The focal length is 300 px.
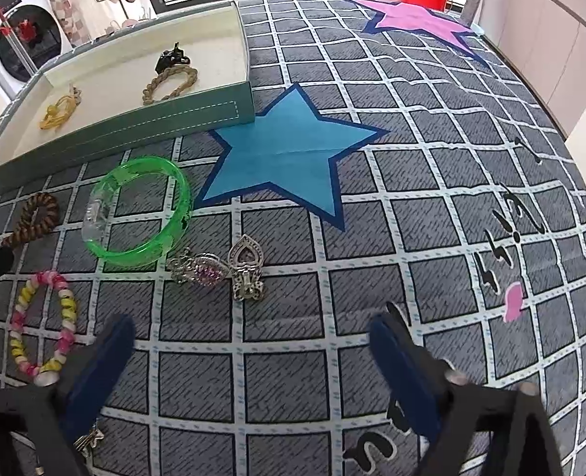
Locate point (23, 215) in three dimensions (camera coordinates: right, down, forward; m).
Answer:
(-0.207, -0.017, 0.157)

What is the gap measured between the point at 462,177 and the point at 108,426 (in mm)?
256

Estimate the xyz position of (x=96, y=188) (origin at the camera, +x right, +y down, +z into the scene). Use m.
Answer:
(-0.126, -0.033, 0.159)

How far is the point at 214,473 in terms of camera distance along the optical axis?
100mm

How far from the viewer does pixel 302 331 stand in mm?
133

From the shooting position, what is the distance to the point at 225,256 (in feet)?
0.498

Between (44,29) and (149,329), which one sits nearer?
(149,329)

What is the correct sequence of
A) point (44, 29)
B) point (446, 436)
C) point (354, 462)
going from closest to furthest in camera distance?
1. point (446, 436)
2. point (354, 462)
3. point (44, 29)

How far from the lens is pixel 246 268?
0.143 meters

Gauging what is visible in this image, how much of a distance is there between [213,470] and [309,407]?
0.055m

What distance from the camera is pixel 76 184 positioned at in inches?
7.11

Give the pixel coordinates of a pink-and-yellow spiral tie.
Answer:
(42, 329)

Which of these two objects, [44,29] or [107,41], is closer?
[107,41]

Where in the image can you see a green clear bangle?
(139,214)

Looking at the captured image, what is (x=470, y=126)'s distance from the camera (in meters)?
0.194

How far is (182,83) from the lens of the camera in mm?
225

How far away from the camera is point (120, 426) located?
0.108m

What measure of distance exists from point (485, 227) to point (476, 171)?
44 mm

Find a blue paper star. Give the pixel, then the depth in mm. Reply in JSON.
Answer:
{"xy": [287, 157], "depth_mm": 182}

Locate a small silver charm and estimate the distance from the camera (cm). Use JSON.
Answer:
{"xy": [91, 440], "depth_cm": 9.9}

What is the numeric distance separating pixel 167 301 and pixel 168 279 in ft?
0.041
